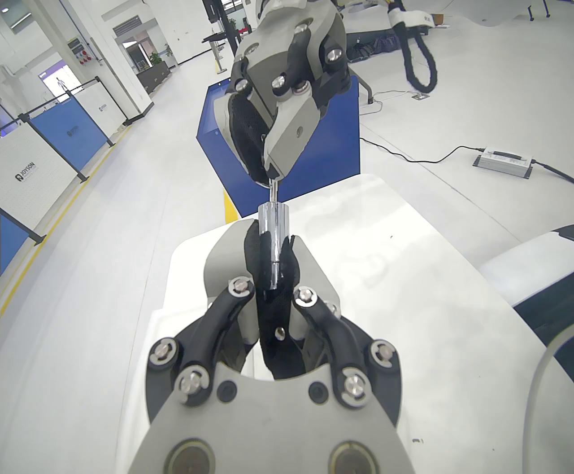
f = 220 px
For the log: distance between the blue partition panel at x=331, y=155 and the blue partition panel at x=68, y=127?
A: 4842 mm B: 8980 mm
A
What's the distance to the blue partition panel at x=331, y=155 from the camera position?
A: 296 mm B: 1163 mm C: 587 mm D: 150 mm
C
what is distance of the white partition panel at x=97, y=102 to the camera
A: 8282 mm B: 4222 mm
B
